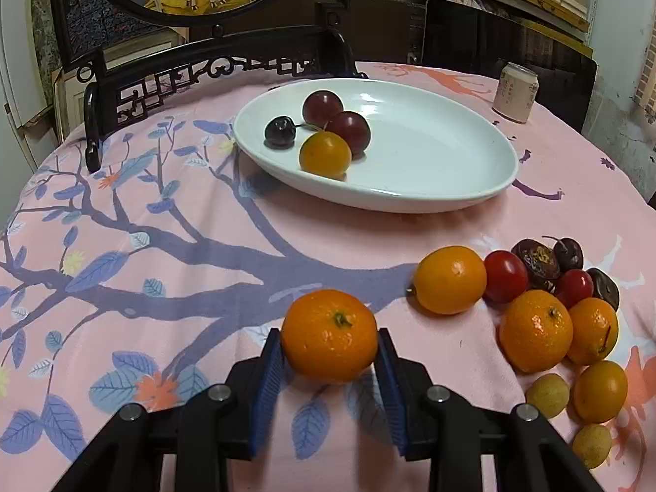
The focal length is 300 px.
(1) The orange mandarin near 330,335 width?
Solution: About 0.036 meters.
(2) which one is more distant the orange mandarin near 330,335 or the white oval plate near 426,162
Solution: The white oval plate is more distant.
(3) Let me know the depth of the drink can near 517,92.
Solution: About 0.350 meters.
(4) Can you measure the drink can near 517,92 to the white oval plate near 426,162?
Solution: 0.285 meters or so.
